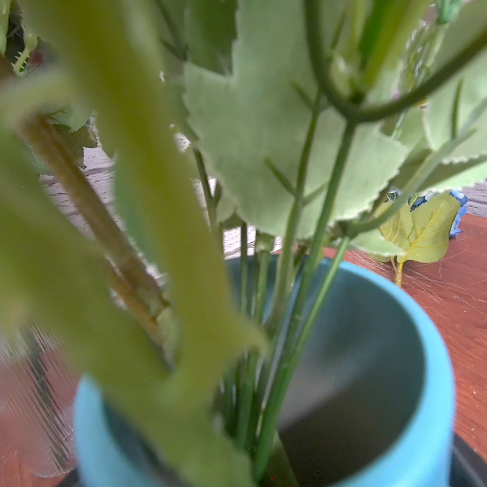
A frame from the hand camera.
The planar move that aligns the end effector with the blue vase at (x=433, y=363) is 3.6 centimetres to the right and 3.4 centimetres up.
